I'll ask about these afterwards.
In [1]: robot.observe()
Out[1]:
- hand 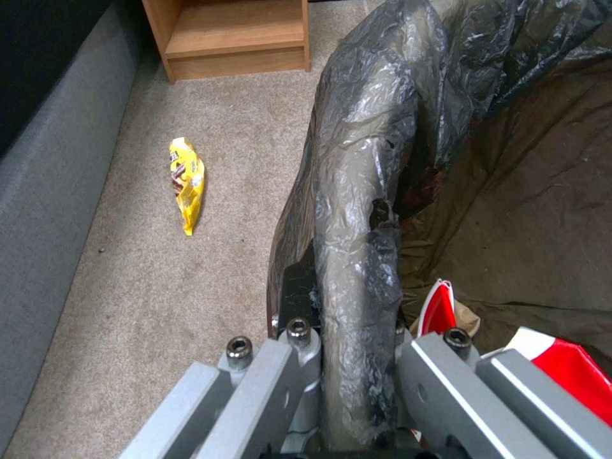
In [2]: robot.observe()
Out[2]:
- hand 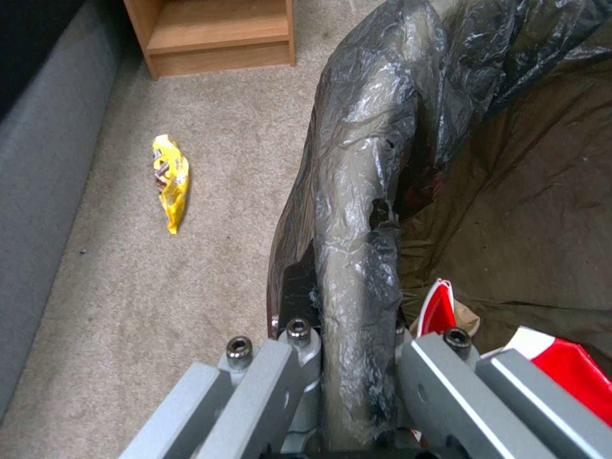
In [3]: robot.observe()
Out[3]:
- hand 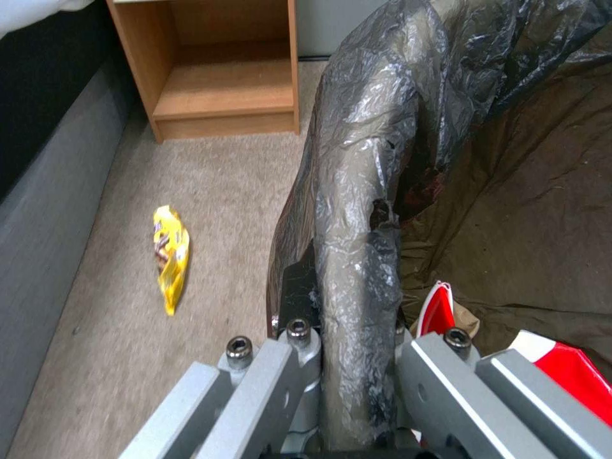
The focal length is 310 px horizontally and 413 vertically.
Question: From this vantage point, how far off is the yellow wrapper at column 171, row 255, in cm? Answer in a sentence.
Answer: It's 62.0 centimeters away.

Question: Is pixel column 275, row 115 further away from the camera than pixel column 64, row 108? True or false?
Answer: true

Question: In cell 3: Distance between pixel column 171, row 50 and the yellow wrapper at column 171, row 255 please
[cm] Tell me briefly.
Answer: About 55.9 centimeters, straight-line.

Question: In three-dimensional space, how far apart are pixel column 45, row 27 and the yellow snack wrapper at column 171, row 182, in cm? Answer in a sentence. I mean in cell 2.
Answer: I get 30.7 centimeters.

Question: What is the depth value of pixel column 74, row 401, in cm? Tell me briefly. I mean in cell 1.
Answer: About 47.9 centimeters.

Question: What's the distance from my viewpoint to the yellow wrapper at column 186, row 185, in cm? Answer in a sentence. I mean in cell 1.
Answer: It's roughly 63.6 centimeters from the lens.

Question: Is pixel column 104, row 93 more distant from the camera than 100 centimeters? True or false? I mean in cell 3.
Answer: false

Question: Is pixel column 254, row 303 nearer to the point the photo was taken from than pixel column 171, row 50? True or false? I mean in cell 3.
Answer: true

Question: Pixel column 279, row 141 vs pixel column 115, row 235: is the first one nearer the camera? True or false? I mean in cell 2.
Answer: false

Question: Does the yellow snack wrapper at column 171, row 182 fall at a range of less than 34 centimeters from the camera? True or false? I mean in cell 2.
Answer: false

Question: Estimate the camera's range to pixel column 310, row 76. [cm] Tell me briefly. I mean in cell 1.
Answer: About 84.5 centimeters from the camera.

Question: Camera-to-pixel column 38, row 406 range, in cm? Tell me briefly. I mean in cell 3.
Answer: Roughly 50.7 centimeters.

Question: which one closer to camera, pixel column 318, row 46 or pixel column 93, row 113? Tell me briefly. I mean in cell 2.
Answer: pixel column 93, row 113

